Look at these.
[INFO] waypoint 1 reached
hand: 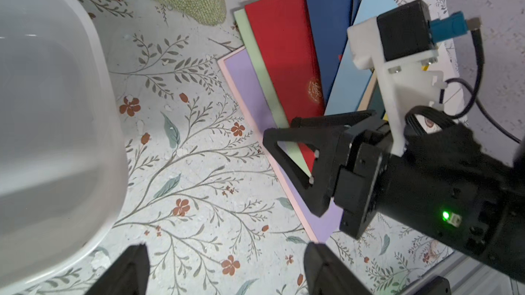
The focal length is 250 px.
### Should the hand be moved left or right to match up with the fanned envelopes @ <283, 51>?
right

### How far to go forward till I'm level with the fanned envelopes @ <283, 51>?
21.5 cm

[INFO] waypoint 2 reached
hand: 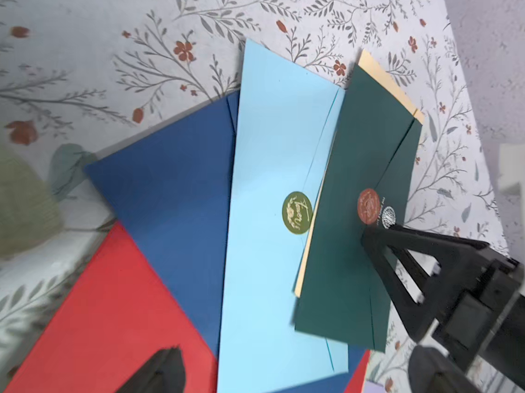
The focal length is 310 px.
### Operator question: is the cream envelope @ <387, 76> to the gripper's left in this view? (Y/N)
N

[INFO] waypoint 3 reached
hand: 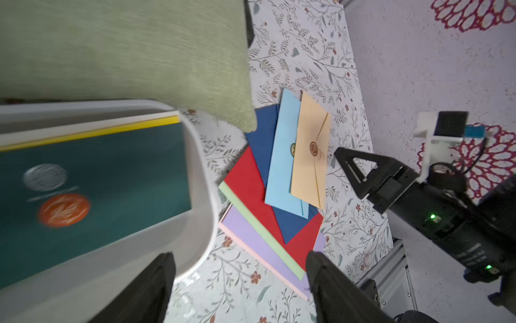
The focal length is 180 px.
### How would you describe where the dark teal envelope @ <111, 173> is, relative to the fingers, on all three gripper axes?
11.5 cm left; 0.8 cm up; 7.2 cm forward

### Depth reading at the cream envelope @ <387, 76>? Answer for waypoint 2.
31.0 cm

